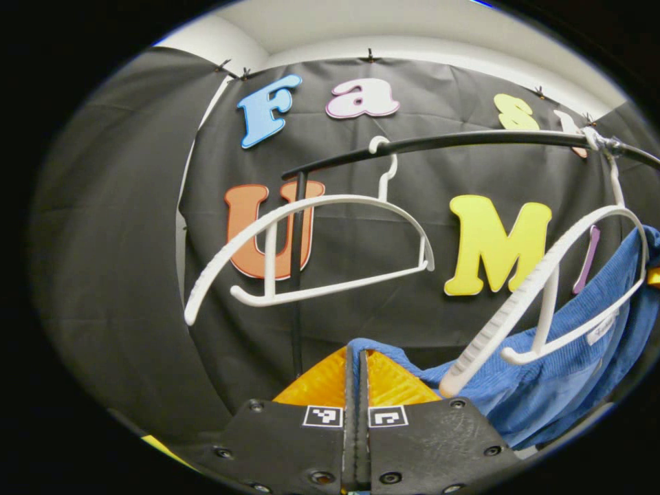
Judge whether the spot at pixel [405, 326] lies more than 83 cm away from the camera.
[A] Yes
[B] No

B

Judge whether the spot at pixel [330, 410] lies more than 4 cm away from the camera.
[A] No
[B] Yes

B

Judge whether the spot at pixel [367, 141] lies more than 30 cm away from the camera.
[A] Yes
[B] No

A

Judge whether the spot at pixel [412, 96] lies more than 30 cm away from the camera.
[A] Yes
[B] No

A

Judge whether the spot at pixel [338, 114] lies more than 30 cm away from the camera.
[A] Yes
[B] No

A

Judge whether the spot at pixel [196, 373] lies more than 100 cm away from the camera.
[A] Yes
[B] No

B

